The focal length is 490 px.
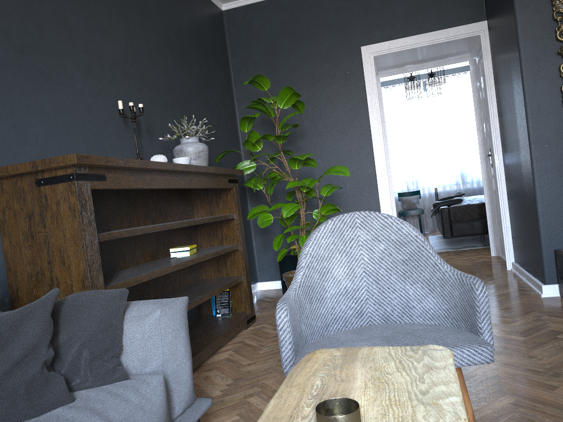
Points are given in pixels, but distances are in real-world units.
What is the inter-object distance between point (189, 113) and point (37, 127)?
70.0 inches

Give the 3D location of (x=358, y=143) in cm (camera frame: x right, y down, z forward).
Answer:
(76, -74, 480)

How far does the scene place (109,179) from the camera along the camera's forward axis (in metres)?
2.15

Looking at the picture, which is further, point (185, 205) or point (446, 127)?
point (446, 127)

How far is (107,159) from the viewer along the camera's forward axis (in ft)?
6.83

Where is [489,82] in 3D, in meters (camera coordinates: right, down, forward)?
(1.89, -1.23, 4.42)

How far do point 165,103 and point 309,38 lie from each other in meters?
1.92

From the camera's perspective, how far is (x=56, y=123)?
2.49m

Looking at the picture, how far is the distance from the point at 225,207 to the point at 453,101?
21.2 feet

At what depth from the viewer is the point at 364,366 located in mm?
932

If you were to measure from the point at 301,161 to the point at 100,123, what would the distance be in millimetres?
1584

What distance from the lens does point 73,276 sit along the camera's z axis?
1.97 m

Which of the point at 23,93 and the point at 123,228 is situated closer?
the point at 23,93

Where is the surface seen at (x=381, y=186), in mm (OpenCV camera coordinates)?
(968, -313, 4728)

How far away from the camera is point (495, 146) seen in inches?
175

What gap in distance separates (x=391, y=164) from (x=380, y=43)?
4684mm

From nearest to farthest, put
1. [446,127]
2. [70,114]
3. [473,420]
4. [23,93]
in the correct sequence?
[473,420] → [23,93] → [70,114] → [446,127]

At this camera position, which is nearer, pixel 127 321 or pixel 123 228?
pixel 127 321

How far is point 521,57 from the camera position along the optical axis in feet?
11.0

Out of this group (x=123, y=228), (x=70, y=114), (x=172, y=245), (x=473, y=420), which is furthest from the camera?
(x=172, y=245)

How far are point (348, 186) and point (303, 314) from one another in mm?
3350

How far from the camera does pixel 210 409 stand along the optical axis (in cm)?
219

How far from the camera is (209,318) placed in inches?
144
